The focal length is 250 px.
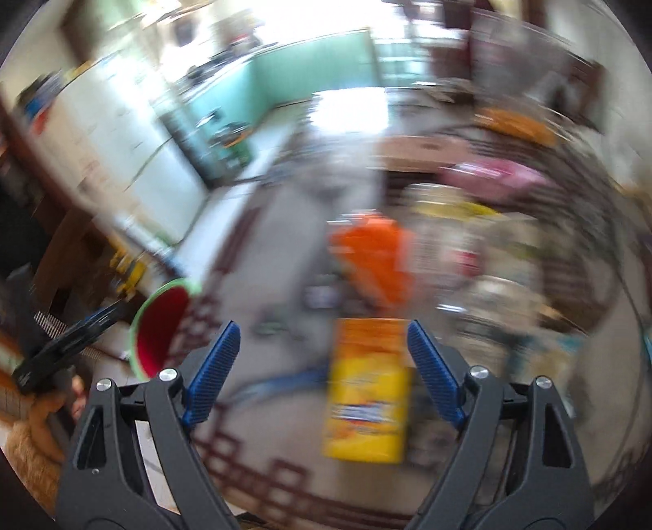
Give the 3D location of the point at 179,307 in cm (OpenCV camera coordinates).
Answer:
(-35.0, 12.4, 52.4)

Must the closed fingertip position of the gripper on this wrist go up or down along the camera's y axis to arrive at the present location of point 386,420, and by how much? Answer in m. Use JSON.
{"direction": "down", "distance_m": 0.095}

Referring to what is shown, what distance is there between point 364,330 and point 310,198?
0.23 meters

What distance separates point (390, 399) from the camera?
6.82 inches

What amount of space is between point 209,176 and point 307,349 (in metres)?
1.97

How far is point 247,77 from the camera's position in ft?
6.62

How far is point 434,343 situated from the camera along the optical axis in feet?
0.30

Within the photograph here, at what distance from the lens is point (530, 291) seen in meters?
0.17

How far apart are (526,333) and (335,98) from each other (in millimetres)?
659

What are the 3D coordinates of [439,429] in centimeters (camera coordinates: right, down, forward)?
(10.6, 16.1, 17.3)

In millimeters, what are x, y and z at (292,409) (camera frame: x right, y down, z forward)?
(-33, 158, 221)

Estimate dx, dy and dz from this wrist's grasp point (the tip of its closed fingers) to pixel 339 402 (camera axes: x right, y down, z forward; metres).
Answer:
(0.011, 0.085, 0.054)

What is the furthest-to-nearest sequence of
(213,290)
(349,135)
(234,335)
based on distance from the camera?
(349,135) > (213,290) > (234,335)

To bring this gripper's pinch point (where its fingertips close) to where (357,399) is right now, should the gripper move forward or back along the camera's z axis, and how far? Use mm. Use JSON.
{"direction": "forward", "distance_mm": 51}

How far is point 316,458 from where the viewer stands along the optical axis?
7.31 inches

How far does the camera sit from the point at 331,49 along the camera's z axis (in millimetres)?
1819

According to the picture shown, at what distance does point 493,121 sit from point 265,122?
2506 millimetres

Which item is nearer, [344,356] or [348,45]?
[344,356]

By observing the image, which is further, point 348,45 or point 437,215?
point 348,45

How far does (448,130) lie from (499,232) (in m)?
0.32

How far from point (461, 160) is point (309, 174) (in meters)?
0.25

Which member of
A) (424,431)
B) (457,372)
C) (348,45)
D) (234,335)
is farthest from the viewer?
(348,45)

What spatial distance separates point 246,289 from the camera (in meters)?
0.32

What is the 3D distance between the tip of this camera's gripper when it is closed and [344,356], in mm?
93

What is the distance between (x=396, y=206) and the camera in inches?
12.82

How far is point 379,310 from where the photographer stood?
255 millimetres

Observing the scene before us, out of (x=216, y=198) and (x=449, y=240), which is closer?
(x=449, y=240)
